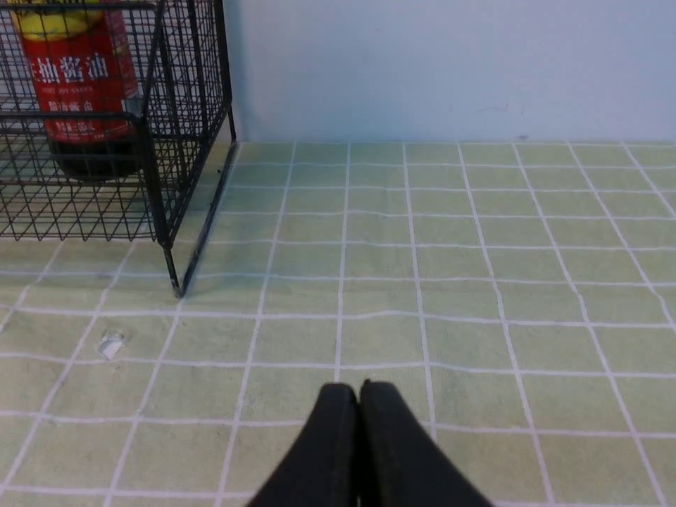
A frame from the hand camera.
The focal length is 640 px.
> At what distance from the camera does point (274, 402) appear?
12.7in
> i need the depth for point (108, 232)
17.9in
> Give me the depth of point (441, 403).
12.6in
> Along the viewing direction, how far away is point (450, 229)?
17.9in
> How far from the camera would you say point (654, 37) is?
20.4in
